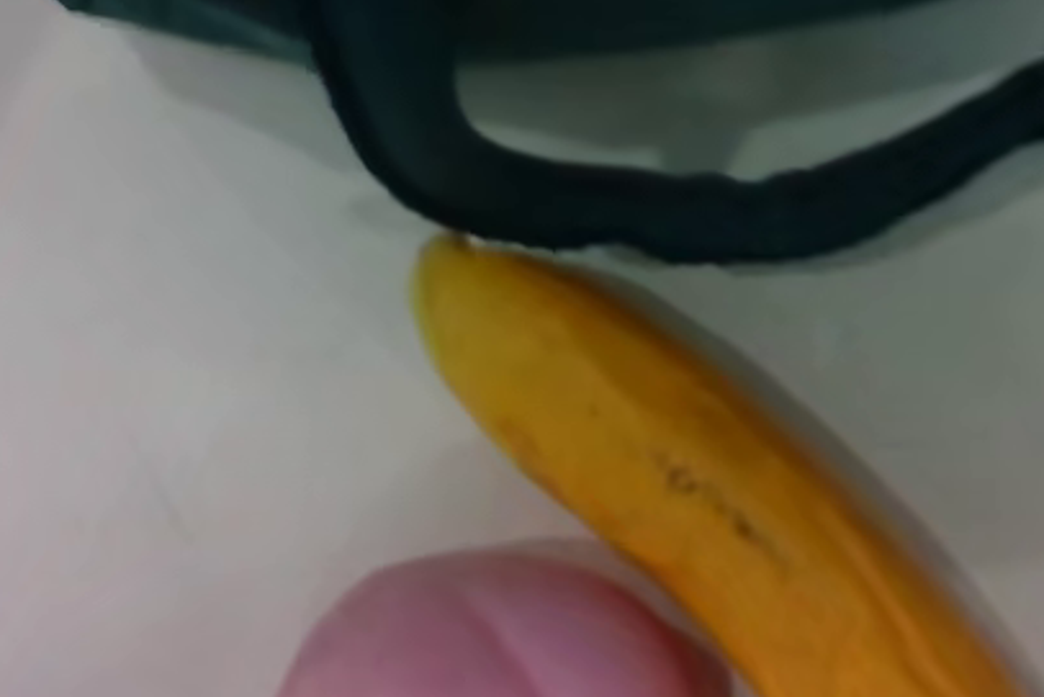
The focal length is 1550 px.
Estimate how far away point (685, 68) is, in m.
0.284
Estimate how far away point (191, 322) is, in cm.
29.0
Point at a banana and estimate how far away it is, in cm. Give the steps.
Location: (880, 677)
Edge pixels: (672, 595), (814, 461)
Apparent span = sqrt((814 - 672)^2 + (595 - 461)^2) = 195 px
Actual span ≈ 3.0 cm
Depth = focal length * actual span / apparent span = 1550 * 3.0 / 195 = 23.8 cm
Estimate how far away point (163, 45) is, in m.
0.303
